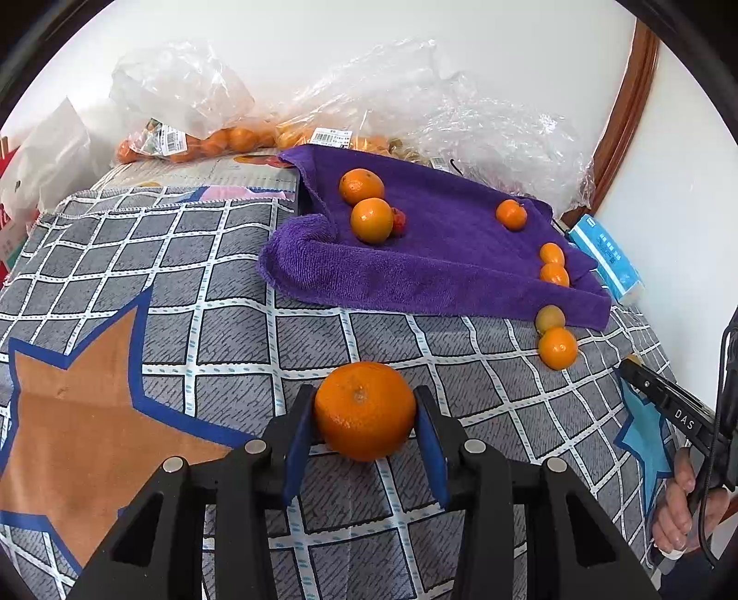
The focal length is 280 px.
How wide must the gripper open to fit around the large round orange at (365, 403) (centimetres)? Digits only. 3.7
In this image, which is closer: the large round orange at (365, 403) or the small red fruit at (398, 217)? large round orange
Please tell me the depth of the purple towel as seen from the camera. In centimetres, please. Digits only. 14.3
